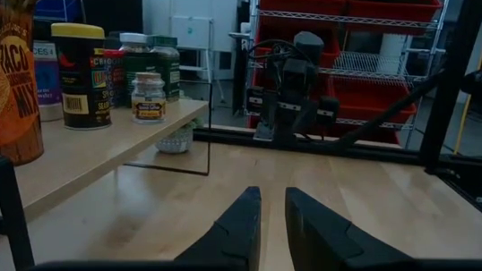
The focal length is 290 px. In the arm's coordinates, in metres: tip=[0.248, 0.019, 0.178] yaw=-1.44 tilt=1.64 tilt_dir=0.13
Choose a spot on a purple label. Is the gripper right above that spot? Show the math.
Purple label: at (45, 67)
Spot straight below the gripper: below the image
Error right in the image ≈ -0.237 m
Error up in the image ≈ 0.229 m
Image right, in the arm's axes = (cos(yaw), sin(yaw)) = (cos(-1.44), sin(-1.44)) = (0.130, -0.991)
Image up, in the arm's axes = (-sin(yaw), cos(yaw)) = (0.991, 0.130)
Move = error right * image right + error up * image up = -0.237 * (0.130, -0.991) + 0.229 * (0.991, 0.130) = (0.196, 0.265) m
Target = tip + move = (0.248, 0.019) + (0.196, 0.265) = (0.444, 0.284) m
Distance to move = sqrt(0.196^2 + 0.265^2) = 0.330 m
Lined up (within 0.02 m)? 0.330 >= 0.02, so no
